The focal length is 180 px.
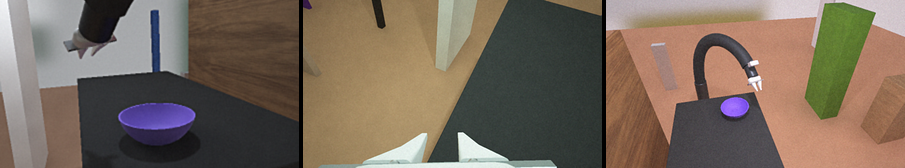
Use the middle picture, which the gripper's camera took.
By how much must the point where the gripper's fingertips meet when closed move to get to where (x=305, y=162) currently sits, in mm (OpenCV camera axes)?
(-765, 377, 822)

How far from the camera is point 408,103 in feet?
4.144

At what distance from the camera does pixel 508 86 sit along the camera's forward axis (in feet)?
1.401

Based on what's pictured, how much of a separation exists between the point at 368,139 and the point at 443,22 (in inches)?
33.56

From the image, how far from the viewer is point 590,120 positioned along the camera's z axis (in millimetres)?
387

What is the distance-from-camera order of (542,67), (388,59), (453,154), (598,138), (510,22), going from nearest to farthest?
1. (453,154)
2. (598,138)
3. (542,67)
4. (510,22)
5. (388,59)

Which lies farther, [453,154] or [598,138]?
[598,138]

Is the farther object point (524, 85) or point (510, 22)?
point (510, 22)

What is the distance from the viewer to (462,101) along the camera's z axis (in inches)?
15.13

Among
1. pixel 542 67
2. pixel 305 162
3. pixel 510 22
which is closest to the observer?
pixel 542 67

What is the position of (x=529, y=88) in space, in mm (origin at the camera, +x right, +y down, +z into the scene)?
(182, 9, 430)

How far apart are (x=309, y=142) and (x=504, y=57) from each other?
115.6 cm

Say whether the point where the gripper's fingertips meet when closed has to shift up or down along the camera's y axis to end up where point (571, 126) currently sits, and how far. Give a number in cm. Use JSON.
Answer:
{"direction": "down", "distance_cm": 4.9}

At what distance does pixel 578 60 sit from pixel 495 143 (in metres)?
0.385

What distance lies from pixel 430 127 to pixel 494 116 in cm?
85.3

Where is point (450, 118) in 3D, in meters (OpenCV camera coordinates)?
(-0.005, 0.068, 0.354)

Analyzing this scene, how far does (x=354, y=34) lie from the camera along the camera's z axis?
1.686 meters

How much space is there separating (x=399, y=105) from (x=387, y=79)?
0.271m

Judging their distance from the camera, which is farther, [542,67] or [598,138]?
[542,67]

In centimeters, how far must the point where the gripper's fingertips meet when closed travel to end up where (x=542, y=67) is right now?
43.4

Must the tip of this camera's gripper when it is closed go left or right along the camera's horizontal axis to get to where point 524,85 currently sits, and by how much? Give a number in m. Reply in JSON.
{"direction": "right", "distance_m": 0.178}

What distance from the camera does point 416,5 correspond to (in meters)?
2.151

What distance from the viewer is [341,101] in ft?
3.983

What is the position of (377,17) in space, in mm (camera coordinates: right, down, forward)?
(-704, -621, 1701)

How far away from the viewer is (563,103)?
41.1 cm

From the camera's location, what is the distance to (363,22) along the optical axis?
181.5cm

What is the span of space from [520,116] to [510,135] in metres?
0.053
